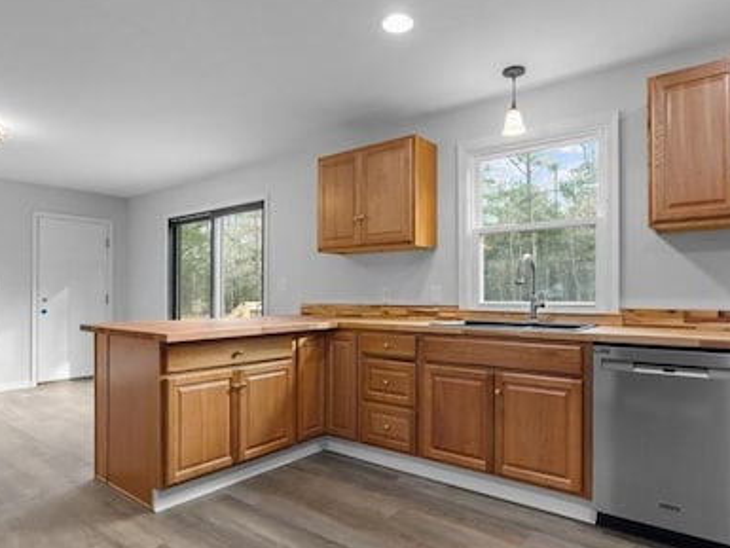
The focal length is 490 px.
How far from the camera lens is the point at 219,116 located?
366 cm

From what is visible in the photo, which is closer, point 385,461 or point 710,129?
point 710,129

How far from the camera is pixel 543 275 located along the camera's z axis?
3134 millimetres

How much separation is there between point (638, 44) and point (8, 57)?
3.43 meters

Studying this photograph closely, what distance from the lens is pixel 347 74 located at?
9.78 ft

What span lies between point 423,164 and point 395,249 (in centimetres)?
64

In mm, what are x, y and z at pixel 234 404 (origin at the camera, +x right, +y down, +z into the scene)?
(-749, 747, 2724)

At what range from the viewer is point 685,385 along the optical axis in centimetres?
207

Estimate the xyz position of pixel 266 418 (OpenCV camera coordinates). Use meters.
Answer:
(-0.60, 0.87, 2.90)

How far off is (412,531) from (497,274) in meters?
1.76

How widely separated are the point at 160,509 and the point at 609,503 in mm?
2172

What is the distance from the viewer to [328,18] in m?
2.35

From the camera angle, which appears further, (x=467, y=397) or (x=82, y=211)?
(x=82, y=211)

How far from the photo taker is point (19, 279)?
5.42 metres

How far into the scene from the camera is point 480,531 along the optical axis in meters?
2.23

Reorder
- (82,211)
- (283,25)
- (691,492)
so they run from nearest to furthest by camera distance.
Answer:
1. (691,492)
2. (283,25)
3. (82,211)

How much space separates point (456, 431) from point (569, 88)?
2.17 m

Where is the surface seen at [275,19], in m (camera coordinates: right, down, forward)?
(-0.44, -1.23, 2.37)

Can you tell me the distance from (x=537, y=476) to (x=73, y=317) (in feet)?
18.6

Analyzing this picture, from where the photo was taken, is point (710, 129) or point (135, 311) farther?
point (135, 311)

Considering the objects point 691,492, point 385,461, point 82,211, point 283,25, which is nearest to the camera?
point 691,492

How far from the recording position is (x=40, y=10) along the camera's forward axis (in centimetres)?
225

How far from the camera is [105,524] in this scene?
2.25 m
